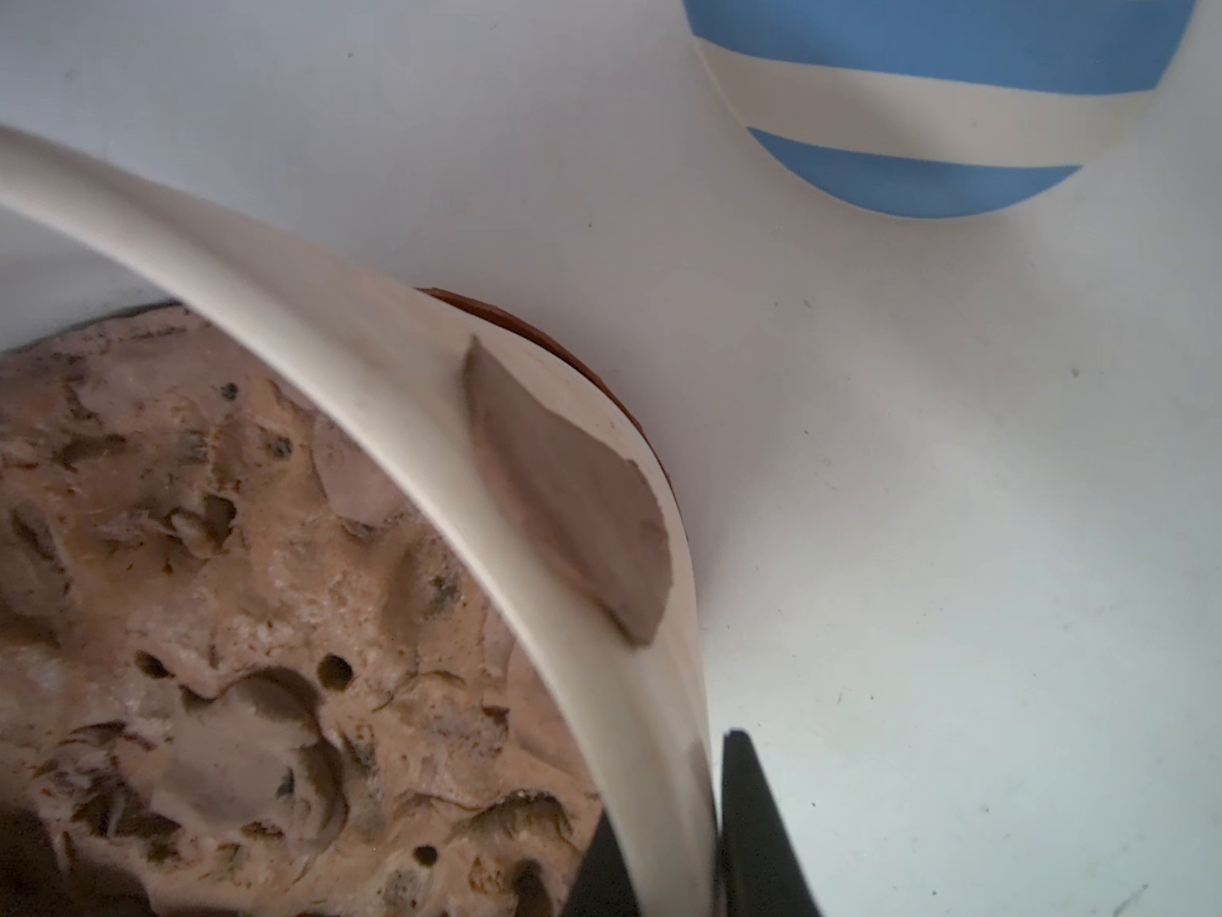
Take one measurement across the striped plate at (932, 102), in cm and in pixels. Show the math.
True span ~ 16.3 cm
Opposite edges: (729, 103), (1144, 103)
Span in pixels = 1144 - 729 = 415 px
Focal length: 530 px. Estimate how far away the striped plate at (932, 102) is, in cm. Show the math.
Distance = focal length * true span / span in pixels = 530 * 16.3 / 415 = 20.8 cm
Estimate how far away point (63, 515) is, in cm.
11.1
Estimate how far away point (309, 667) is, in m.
0.114
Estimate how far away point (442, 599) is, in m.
0.114
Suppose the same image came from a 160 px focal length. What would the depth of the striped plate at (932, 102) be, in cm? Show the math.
Distance = focal length * true span / span in pixels = 160 * 16.3 / 415 = 6.3 cm
